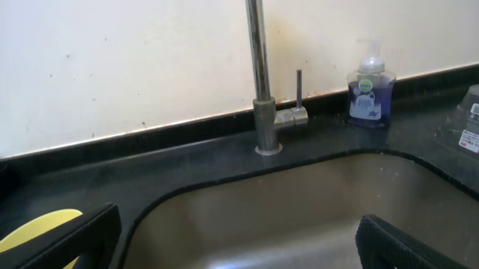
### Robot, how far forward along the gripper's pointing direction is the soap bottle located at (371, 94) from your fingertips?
Around 9.9 in forward.

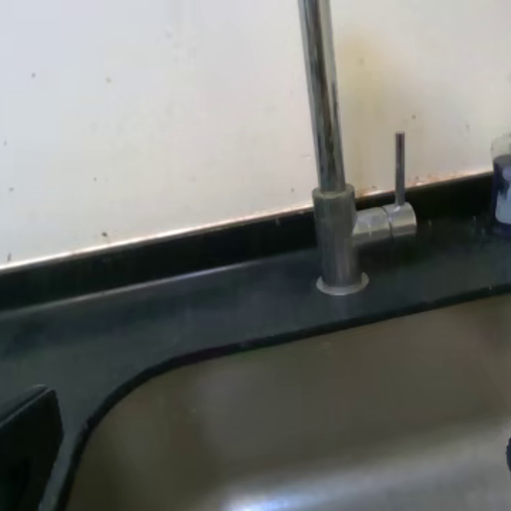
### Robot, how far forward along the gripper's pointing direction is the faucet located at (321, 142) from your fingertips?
Around 8.9 in forward.

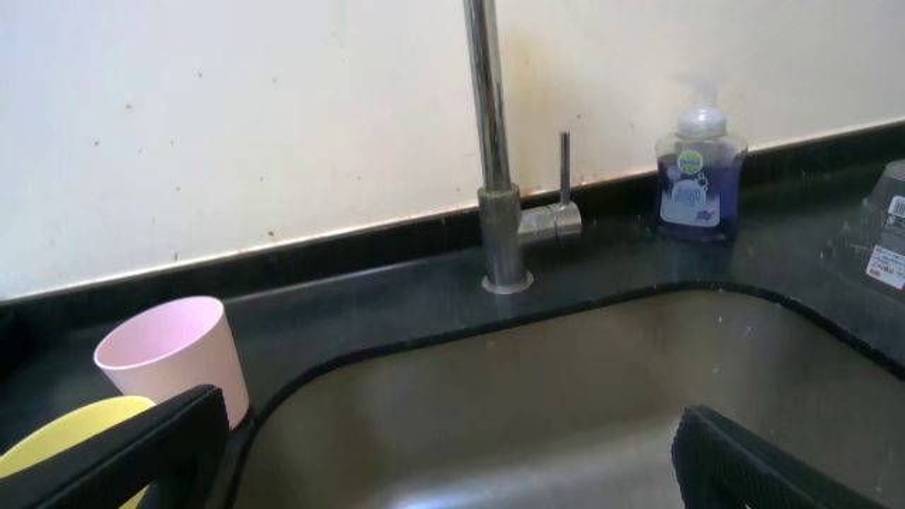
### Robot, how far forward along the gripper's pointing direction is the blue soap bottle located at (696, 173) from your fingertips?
Around 10.0 in forward.

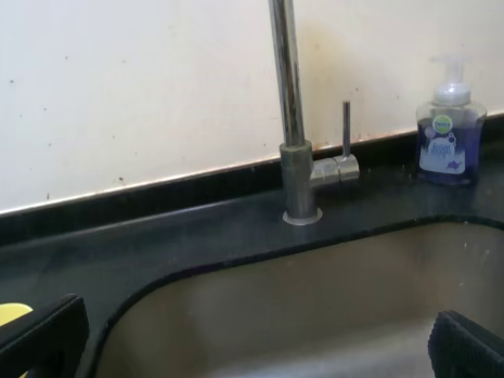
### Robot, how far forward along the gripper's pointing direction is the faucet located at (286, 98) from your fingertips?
Around 9.0 in forward.

